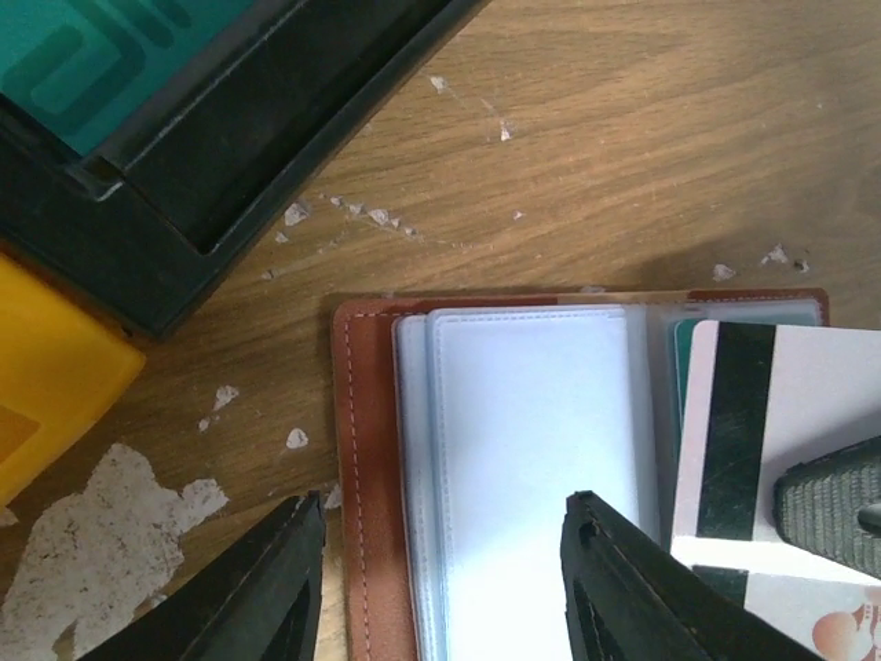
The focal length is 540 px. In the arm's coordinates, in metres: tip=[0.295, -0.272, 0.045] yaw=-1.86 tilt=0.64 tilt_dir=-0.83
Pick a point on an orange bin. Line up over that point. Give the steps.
Orange bin: at (65, 368)
Going straight down, the gripper lands at: (402, 502)
Gap right in the image ~ -0.057 m
Gap up in the image ~ 0.028 m
Image right, in the arm's axes = (cos(yaw), sin(yaw)) = (cos(-1.86), sin(-1.86)) = (-0.285, -0.958)
Image up, in the arm's axes = (-sin(yaw), cos(yaw)) = (0.958, -0.285)
Move = gap right * image right + gap up * image up = -0.057 * (-0.285, -0.958) + 0.028 * (0.958, -0.285) = (0.043, 0.047) m
Target = tip + move = (0.295, -0.272) + (0.043, 0.047) = (0.338, -0.225) m
Length of the move = sqrt(0.043**2 + 0.047**2) = 0.064 m
Lined up already (within 0.02 m)? 0.064 >= 0.02, so no
